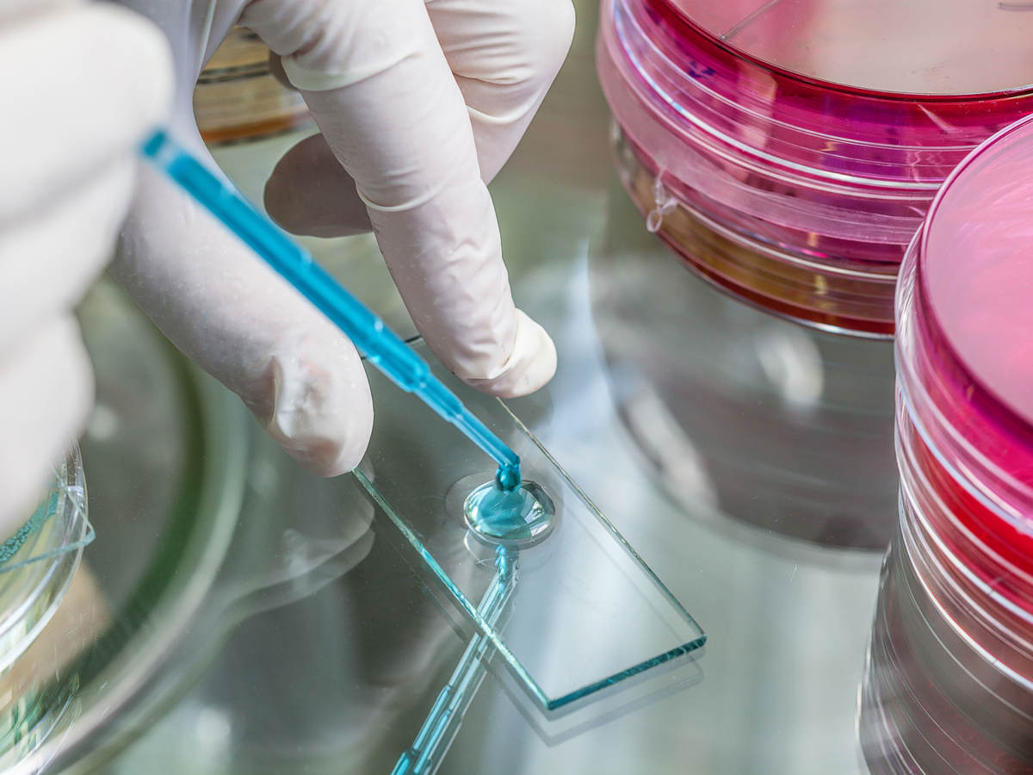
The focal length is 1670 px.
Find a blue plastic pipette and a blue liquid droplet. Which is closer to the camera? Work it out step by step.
Blue plastic pipette: pixel (327, 296), depth ≈ 21.2 cm
Blue liquid droplet: pixel (510, 512), depth ≈ 25.8 cm
Compare the depths: 21.2 < 25.8
Answer: blue plastic pipette
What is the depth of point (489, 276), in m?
0.255
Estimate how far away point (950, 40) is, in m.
0.280
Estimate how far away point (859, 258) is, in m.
0.279
